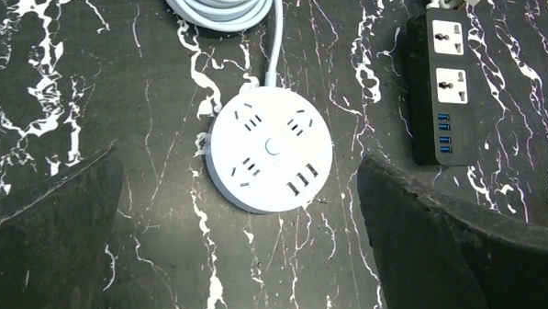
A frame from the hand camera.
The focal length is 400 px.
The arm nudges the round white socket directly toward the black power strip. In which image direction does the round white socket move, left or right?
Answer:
Right.
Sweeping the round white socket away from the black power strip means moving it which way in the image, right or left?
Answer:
Left.
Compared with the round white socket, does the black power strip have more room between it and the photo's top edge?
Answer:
No.
